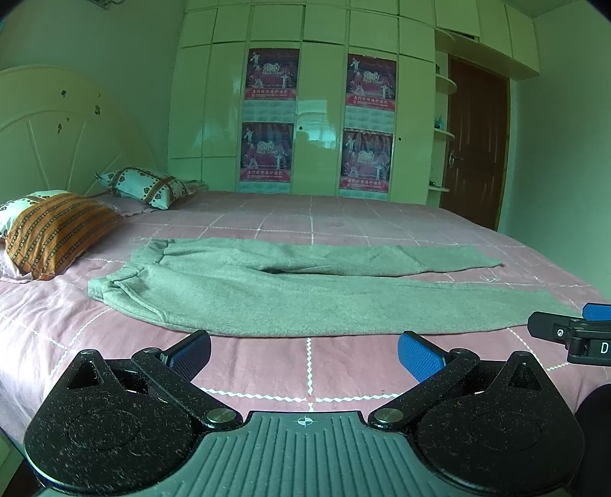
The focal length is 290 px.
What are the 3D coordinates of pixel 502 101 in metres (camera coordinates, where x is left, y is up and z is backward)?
(-2.175, 1.808, -2.203)

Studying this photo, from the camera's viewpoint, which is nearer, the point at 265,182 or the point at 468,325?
the point at 468,325

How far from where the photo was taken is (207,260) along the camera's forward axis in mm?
523

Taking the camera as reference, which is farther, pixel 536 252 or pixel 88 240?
pixel 536 252

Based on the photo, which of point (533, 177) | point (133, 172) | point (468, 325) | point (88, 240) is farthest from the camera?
point (533, 177)

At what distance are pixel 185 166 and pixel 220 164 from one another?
0.30 meters

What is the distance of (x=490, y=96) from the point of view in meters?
2.19

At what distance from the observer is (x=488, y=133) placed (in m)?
2.34

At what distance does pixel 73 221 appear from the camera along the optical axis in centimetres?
54.2

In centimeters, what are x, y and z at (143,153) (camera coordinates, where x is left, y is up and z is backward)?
(104.2, 72.4, -153.0)

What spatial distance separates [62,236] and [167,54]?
191.8 centimetres

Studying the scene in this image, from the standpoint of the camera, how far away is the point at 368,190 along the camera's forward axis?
6.976ft

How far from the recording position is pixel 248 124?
6.337 feet

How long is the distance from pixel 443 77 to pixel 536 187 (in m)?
1.44

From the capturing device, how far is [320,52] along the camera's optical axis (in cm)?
172.5

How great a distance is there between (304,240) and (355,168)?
1.52 metres

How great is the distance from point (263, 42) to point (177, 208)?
1.61m

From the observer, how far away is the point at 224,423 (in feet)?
0.20

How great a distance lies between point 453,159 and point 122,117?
9.224 feet

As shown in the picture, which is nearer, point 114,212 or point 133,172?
point 114,212

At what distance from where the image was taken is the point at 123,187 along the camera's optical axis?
3.240 ft

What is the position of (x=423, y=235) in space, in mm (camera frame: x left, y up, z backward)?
(-387, 101, -878)

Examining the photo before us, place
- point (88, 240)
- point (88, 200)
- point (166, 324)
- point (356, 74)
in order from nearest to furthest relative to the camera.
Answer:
point (166, 324) → point (88, 240) → point (88, 200) → point (356, 74)
